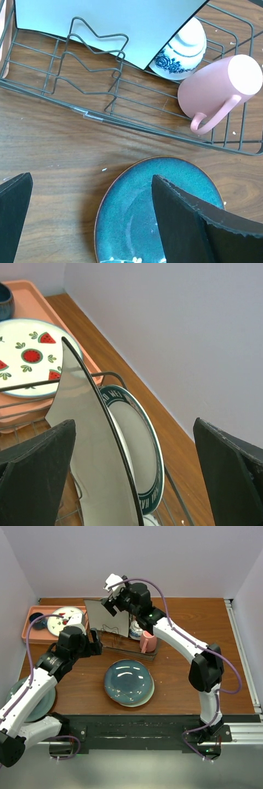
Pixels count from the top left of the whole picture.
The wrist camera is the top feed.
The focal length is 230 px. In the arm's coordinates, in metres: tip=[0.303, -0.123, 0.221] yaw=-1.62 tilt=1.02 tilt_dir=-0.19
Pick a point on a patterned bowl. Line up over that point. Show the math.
Patterned bowl: pixel (181, 50)
Going straight down, the gripper lands at: (64, 179)
Offset right in the picture ≈ 0.167 m
Offset up in the picture ≈ 0.197 m
Picture right, in the arm's axes = (cos(yaw), sin(yaw)) = (cos(-1.62), sin(-1.62)) = (-0.049, -0.999)
Picture up, in the arm's axes = (-sin(yaw), cos(yaw)) = (0.999, -0.049)
Move = offset right * picture right + offset up * picture up = 0.167 * (-0.049, -0.999) + 0.197 * (0.999, -0.049) = (0.189, -0.176) m
New position = tip + move = (0.303, -0.123) + (0.189, -0.176) = (0.492, -0.299) m
Length of the move = sqrt(0.189^2 + (-0.176)^2) = 0.258 m
Lined up before the move (within 0.02 m)? 0.258 >= 0.02, so no
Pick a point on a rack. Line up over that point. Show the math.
Rack: pixel (30, 76)
Going straight down, the gripper lands at: (64, 179)
Offset right in the picture ≈ -0.059 m
Offset up in the picture ≈ 0.160 m
Picture right, in the arm's axes = (cos(yaw), sin(yaw)) = (cos(-1.62), sin(-1.62)) = (-0.049, -0.999)
Picture up, in the arm's axes = (-sin(yaw), cos(yaw)) = (0.999, -0.049)
Move = offset right * picture right + offset up * picture up = -0.059 * (-0.049, -0.999) + 0.160 * (0.999, -0.049) = (0.163, 0.051) m
New position = tip + move = (0.303, -0.123) + (0.163, 0.051) = (0.466, -0.072) m
Length of the move = sqrt(0.163^2 + 0.051^2) = 0.171 m
Lined up before the move (within 0.02 m)? 0.171 >= 0.02, so no
